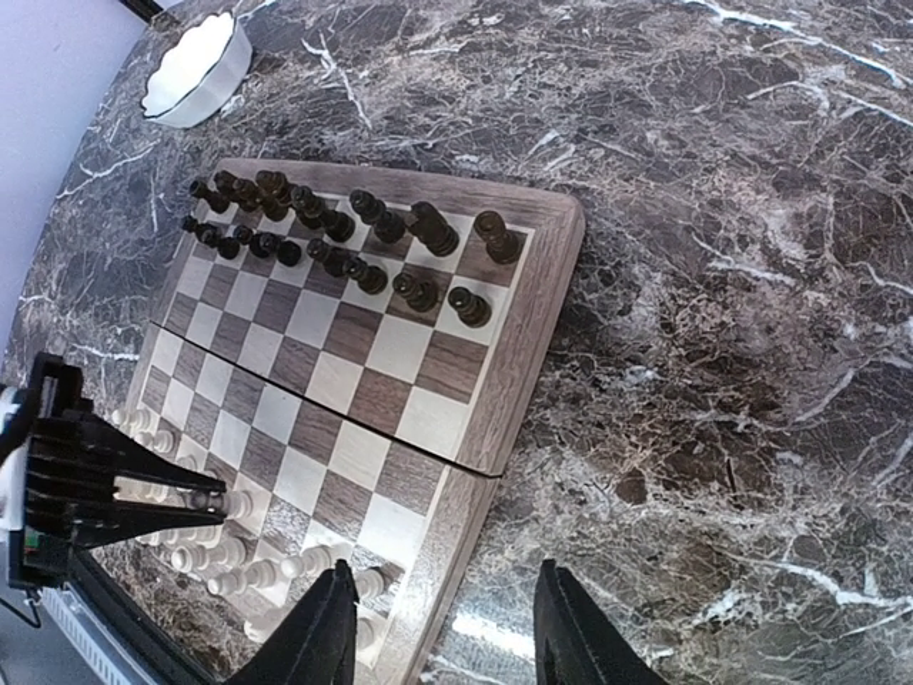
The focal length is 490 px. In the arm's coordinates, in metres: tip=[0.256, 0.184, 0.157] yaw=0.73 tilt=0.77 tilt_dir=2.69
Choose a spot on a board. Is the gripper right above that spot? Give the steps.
Board: at (438, 384)
Where the gripper would land: (550, 519)
Offset right in the picture ≈ -0.049 m
Offset up in the picture ≈ 0.068 m
Picture right, in the arm's axes = (cos(yaw), sin(yaw)) = (cos(0.73), sin(0.73)) = (0.745, 0.667)
Picture up, in the arm's axes = (-sin(yaw), cos(yaw)) = (-0.667, 0.745)
Move = offset right × picture right + offset up × picture up = -0.049 × (0.745, 0.667) + 0.068 × (-0.667, 0.745) = (-0.082, 0.018) m
Target = tip + move = (0.256, 0.184) + (-0.082, 0.018) = (0.174, 0.202) m
Distance to move = √((-0.082)² + 0.018²) = 0.084 m
Lined up (within 0.02 m)? 0.084 ≥ 0.02, so no
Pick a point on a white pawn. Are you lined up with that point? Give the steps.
White pawn: at (368, 581)
Where the gripper would land: (550, 519)
Offset right in the picture ≈ -0.083 m
Offset up in the picture ≈ -0.030 m
Picture right, in the arm's axes = (cos(yaw), sin(yaw)) = (cos(0.73), sin(0.73)) = (0.745, 0.667)
Picture up, in the arm's axes = (-sin(yaw), cos(yaw)) = (-0.667, 0.745)
Move = offset right × picture right + offset up × picture up = -0.083 × (0.745, 0.667) + (-0.030) × (-0.667, 0.745) = (-0.042, -0.078) m
Target = tip + move = (0.256, 0.184) + (-0.042, -0.078) = (0.214, 0.106) m
Distance to move = √((-0.042)² + (-0.078)²) = 0.089 m
Lined up (within 0.02 m)? 0.089 ≥ 0.02, so no
